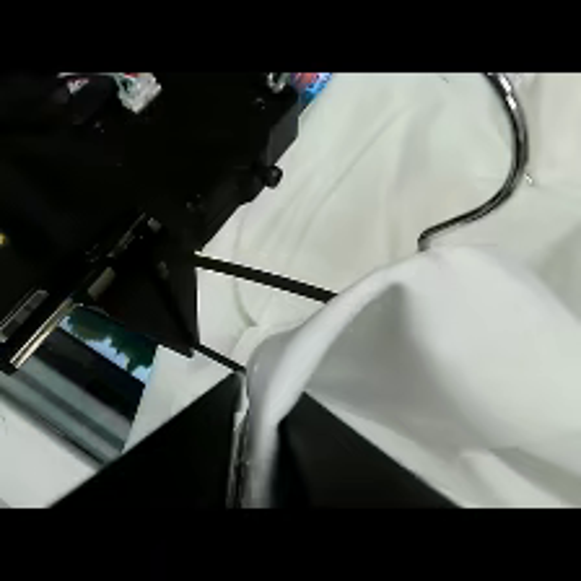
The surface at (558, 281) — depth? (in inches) 15.6 inches.
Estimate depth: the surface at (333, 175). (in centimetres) 43.3 centimetres.
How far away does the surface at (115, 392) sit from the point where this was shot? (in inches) 18.3 inches.
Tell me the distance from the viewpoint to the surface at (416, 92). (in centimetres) 42.5 centimetres.
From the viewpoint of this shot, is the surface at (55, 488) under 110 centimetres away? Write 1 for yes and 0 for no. 1
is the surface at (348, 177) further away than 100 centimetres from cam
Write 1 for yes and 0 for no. 0
